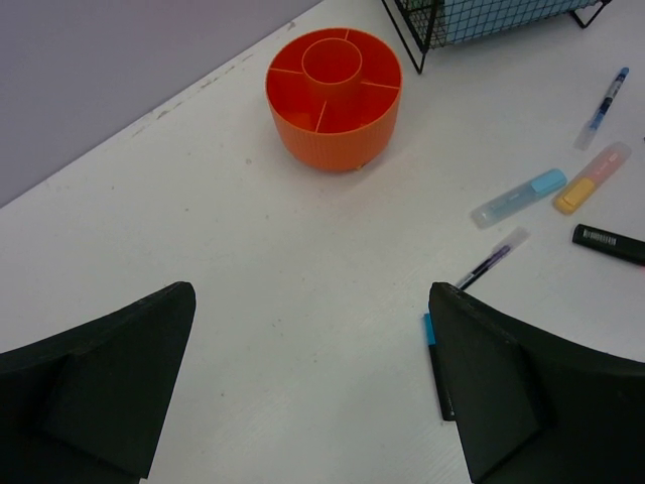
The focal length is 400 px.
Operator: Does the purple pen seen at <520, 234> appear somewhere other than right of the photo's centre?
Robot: no
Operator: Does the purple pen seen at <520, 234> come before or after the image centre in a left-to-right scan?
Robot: after
